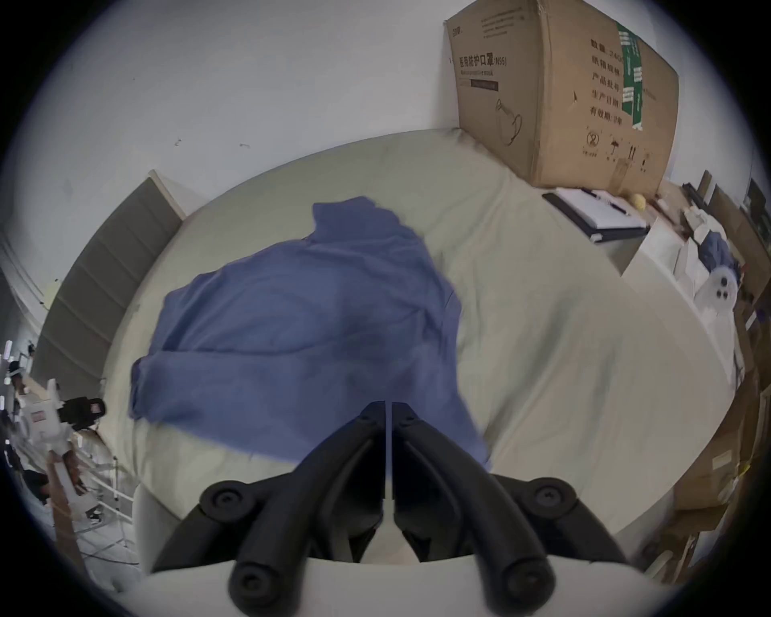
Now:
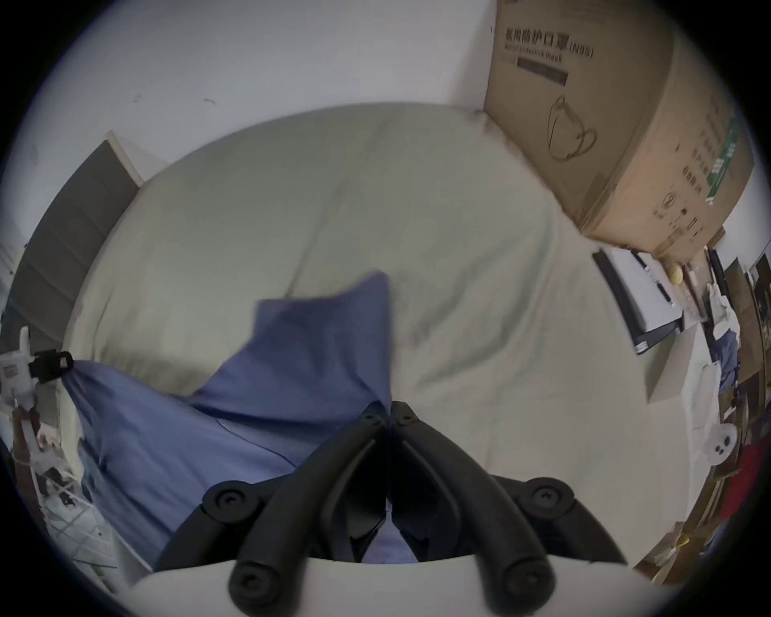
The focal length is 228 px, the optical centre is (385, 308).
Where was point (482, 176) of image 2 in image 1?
[453, 167]
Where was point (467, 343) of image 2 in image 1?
[445, 239]
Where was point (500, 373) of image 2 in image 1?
[470, 250]
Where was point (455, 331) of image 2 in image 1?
[438, 235]
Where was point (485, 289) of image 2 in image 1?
[454, 217]
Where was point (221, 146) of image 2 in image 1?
[260, 178]
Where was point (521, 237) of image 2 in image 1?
[479, 192]
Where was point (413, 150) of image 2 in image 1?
[406, 161]
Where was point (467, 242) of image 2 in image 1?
[442, 199]
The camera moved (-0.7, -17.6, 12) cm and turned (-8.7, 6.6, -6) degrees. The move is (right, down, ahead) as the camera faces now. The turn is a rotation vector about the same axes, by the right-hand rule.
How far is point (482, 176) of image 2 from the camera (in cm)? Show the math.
Same point in image 1: (453, 167)
Lens distortion: too large to triangulate
Estimated depth ≈ 31.0 cm
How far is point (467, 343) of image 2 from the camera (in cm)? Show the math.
Same point in image 1: (445, 239)
Lens distortion: small
With the camera's turn undone = (445, 239) rotated by (8.7, -6.6, 6) degrees = (429, 207)
Disparity in y = 207 − 343 = -136 px
Pixels from centre = 207 − 308 = -101 px
Depth = (focal length × move down − pixels from centre × move ahead) ÷ disparity = (228 × (-17.6) − (-101) × 12) ÷ (-136) = (-4012.8 − (-1212)) ÷ (-136) = -2800.8 ÷ (-136) = 20.6 cm
